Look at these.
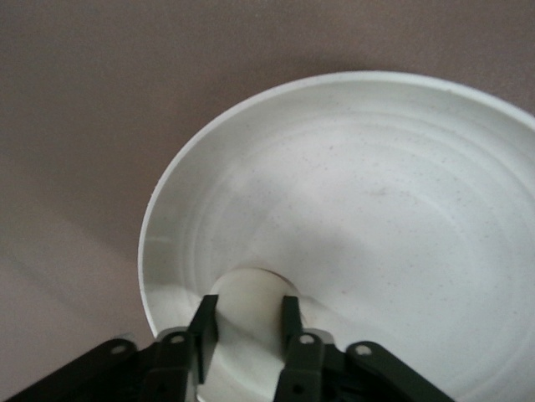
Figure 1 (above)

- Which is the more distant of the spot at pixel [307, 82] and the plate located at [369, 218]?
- the plate located at [369, 218]
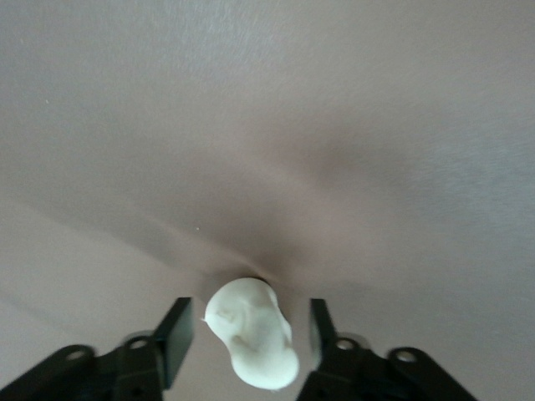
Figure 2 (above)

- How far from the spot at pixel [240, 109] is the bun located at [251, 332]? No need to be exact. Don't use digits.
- twelve centimetres
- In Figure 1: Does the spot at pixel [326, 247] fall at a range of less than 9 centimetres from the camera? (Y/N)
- N
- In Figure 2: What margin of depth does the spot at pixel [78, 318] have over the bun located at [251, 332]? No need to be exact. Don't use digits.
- five centimetres
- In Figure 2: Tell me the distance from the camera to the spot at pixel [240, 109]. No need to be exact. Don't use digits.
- sixteen centimetres
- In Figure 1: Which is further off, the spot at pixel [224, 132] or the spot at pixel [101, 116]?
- the spot at pixel [101, 116]
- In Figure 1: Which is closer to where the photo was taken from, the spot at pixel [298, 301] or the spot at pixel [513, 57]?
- the spot at pixel [513, 57]
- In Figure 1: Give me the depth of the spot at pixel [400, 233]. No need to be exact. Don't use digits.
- fourteen centimetres
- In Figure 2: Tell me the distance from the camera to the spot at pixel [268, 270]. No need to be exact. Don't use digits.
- nineteen centimetres
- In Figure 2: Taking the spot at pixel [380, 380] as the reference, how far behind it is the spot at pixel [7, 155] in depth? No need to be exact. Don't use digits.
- eight centimetres
